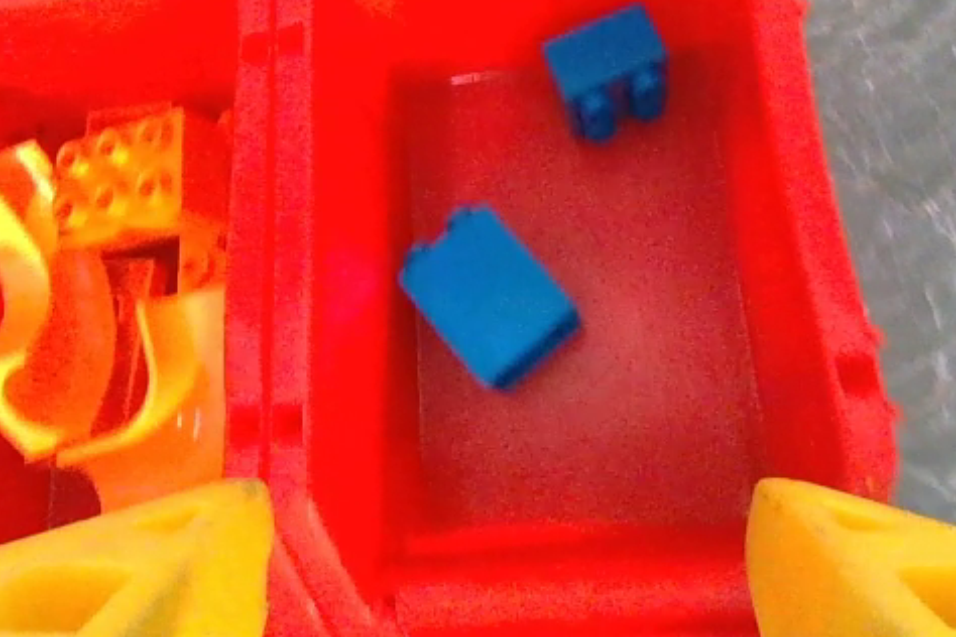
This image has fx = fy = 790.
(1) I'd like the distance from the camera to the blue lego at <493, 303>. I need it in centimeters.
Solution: Roughly 20.6 cm from the viewpoint.
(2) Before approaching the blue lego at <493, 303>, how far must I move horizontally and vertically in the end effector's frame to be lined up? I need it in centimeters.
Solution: Go 0.4 cm to the left and 3.7 cm down.
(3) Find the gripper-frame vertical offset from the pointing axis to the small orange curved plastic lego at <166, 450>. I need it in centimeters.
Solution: The gripper should go 7.4 cm down.
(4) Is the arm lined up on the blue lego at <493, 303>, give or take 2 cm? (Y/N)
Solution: N
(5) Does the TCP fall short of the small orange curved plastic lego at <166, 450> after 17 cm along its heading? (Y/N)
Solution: N
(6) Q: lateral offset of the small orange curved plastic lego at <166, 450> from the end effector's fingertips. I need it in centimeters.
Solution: Just about 9.2 cm to the left.
